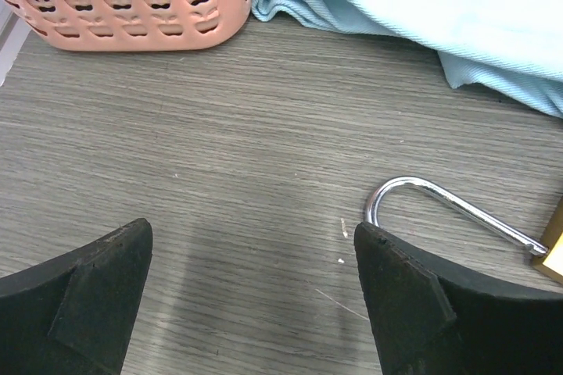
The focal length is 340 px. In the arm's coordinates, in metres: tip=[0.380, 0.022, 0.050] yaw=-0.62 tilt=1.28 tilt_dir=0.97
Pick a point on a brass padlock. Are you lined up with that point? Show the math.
Brass padlock: at (561, 251)
Spot straight below the gripper: (258, 250)
Error right in the image ≈ 0.144 m
Error up in the image ≈ -0.008 m
Image right, in the arm's axes = (cos(yaw), sin(yaw)) = (cos(-0.62), sin(-0.62)) = (0.814, -0.581)
Image up, in the arm's axes = (-sin(yaw), cos(yaw)) = (0.581, 0.814)
Move = error right × image right + error up × image up = 0.144 × (0.814, -0.581) + (-0.008) × (0.581, 0.814) = (0.113, -0.090) m
New position = tip + move = (0.380, 0.022) + (0.113, -0.090) = (0.493, -0.068) m
Length of the move = √(0.113² + (-0.090)²) = 0.144 m
Lined up (within 0.02 m)? 0.144 ≥ 0.02, so no
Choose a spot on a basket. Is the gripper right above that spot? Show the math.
Basket: at (81, 25)
Spot straight below the gripper: (258, 250)
Error right in the image ≈ -0.102 m
Error up in the image ≈ 0.127 m
Image right, in the arm's axes = (cos(yaw), sin(yaw)) = (cos(-0.62), sin(-0.62)) = (0.814, -0.581)
Image up, in the arm's axes = (-sin(yaw), cos(yaw)) = (0.581, 0.814)
Move = error right × image right + error up × image up = -0.102 × (0.814, -0.581) + 0.127 × (0.581, 0.814) = (-0.009, 0.163) m
New position = tip + move = (0.380, 0.022) + (-0.009, 0.163) = (0.371, 0.185) m
Length of the move = √((-0.009)² + 0.163²) = 0.163 m
Lined up (within 0.02 m)? 0.163 ≥ 0.02, so no
